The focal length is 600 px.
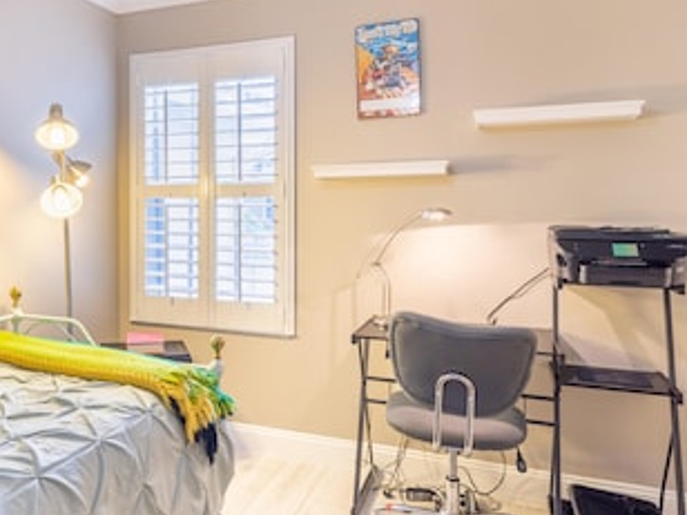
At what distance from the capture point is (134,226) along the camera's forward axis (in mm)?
3251

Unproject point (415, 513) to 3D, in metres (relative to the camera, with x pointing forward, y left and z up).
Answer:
(2.54, -0.24, -0.99)

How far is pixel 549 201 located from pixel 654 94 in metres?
0.58

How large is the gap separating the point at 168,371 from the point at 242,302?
1221 mm

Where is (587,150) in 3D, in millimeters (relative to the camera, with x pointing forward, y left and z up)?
(2832, -990, 468)

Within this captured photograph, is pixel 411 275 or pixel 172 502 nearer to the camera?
pixel 172 502

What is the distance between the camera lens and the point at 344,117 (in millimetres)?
3029

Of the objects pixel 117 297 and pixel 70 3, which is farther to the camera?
pixel 117 297

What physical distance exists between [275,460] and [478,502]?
0.98 meters

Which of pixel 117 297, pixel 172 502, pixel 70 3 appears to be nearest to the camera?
pixel 172 502

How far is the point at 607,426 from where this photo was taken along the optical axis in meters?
2.92

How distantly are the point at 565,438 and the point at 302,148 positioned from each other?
1.76 metres

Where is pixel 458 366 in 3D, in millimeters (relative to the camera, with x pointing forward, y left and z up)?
(2243, -363, -370)

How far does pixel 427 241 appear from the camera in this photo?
2986mm

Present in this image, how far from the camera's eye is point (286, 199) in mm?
3088

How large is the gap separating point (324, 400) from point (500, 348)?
1.20 metres

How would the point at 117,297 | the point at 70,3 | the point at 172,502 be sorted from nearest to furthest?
the point at 172,502, the point at 70,3, the point at 117,297

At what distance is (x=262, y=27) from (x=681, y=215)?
2047mm

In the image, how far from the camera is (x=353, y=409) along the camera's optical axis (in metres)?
3.13

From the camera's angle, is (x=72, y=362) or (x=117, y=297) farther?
(x=117, y=297)

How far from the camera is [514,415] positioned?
247cm

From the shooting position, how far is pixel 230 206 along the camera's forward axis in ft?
10.3

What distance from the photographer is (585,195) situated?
2.85 m
